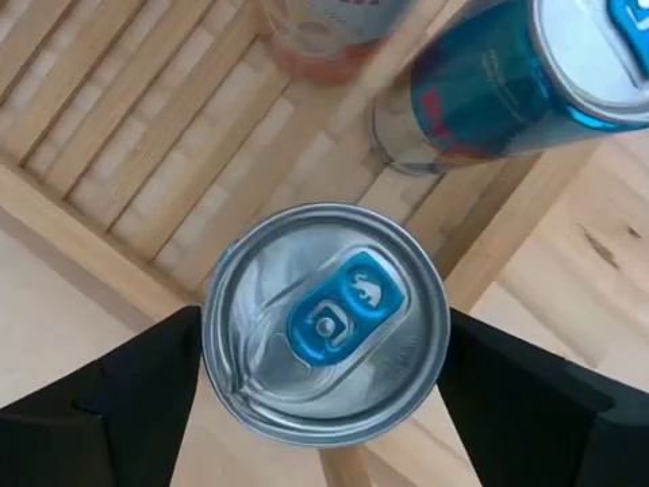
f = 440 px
The gripper's remaining advance to be level with the blue-bodied can at x=546, y=73 is 0.008 m.
The in-plane displacement between the gripper axis and the blue-bodied can at x=546, y=73 amounts to 0.049 m to the right and 0.058 m up.
The blue-topped can at x=327, y=310 is located 0.021 m from the end effector's fingertips.
